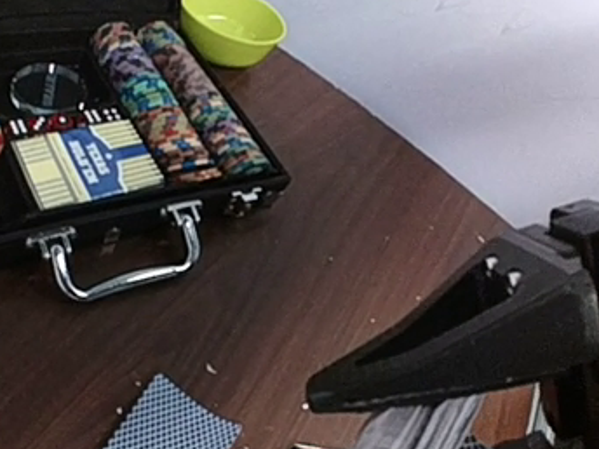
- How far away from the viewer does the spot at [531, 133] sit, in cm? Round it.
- 63 cm
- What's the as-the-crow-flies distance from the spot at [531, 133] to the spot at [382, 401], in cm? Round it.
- 56 cm
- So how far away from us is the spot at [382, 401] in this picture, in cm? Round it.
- 14 cm
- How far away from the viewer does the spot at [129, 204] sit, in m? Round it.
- 0.37 m
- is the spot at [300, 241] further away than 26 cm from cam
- yes
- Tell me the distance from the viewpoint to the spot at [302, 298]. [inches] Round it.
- 17 in
